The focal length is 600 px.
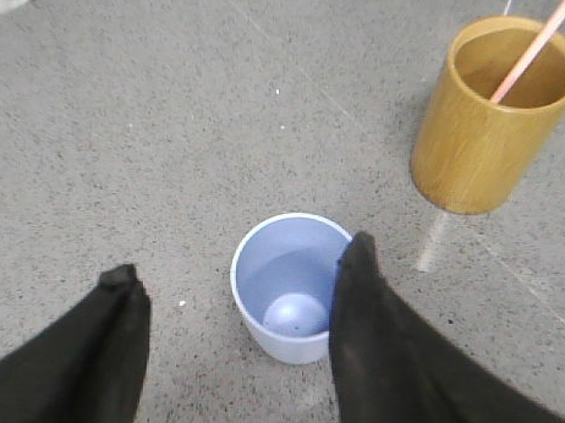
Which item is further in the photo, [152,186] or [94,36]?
[94,36]

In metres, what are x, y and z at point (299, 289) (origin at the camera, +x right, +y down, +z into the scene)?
(0.012, 0.056, 0.440)

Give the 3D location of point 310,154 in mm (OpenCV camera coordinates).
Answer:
(23, -48, 507)

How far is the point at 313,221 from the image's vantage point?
0.359m

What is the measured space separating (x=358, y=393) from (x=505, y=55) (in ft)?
1.234

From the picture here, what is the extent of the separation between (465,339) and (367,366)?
0.357 meters

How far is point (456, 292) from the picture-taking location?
1.477 feet

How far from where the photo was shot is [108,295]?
0.100 m

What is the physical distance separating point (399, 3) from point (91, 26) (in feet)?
1.003

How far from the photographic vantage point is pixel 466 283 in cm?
45.3

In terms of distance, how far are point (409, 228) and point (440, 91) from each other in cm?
11.9

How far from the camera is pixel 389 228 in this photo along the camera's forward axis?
1.556 feet

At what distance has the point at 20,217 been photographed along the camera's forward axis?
0.484 metres

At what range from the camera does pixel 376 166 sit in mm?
500

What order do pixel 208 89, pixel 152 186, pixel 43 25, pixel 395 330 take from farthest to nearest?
pixel 43 25, pixel 208 89, pixel 152 186, pixel 395 330

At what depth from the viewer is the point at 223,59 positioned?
0.558 meters

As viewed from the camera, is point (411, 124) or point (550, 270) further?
point (411, 124)

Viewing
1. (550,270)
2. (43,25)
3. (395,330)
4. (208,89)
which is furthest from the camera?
(43,25)

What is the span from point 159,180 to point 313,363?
0.194 m

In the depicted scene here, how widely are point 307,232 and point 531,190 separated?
0.718 ft

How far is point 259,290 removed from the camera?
406mm

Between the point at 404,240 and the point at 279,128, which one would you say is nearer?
the point at 404,240

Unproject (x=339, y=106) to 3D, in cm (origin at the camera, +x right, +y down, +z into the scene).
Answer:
(5.0, -9.3, 52.9)
